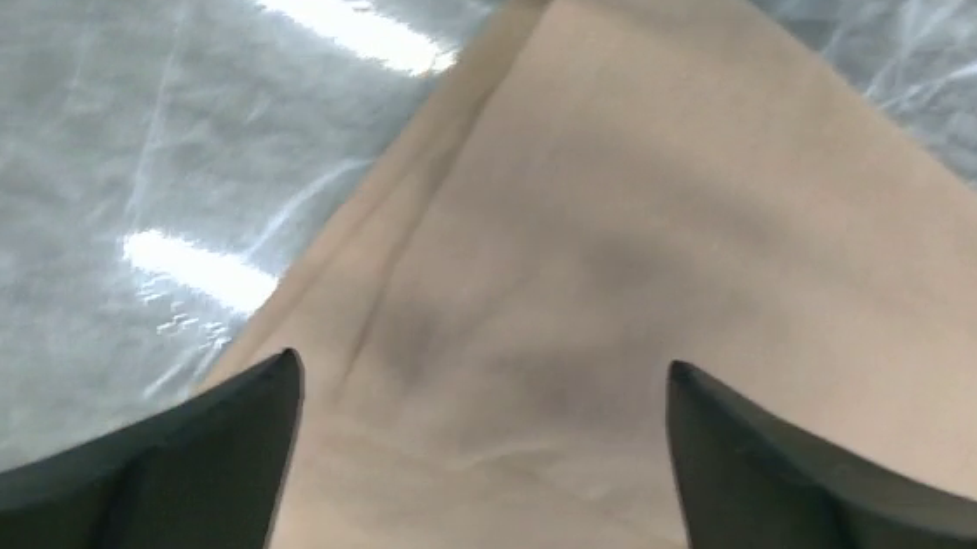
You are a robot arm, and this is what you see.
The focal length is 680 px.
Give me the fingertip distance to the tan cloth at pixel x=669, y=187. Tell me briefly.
Measured from the fingertips, the tan cloth at pixel x=669, y=187 is 10.1 cm away.
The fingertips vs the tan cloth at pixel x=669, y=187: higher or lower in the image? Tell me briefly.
The fingertips are lower in the image.
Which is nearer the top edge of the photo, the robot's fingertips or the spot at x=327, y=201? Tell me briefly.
The spot at x=327, y=201 is nearer the top of the photo than the robot's fingertips.
